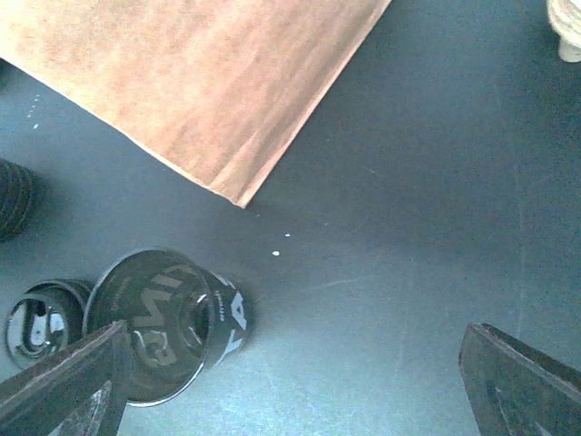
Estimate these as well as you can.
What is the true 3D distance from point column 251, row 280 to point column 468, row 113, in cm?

21.5

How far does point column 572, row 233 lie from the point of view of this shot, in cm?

23.5

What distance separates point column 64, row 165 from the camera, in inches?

14.9

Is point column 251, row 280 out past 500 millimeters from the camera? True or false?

False.

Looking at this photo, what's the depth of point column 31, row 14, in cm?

11.8

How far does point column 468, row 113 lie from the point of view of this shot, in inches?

10.7

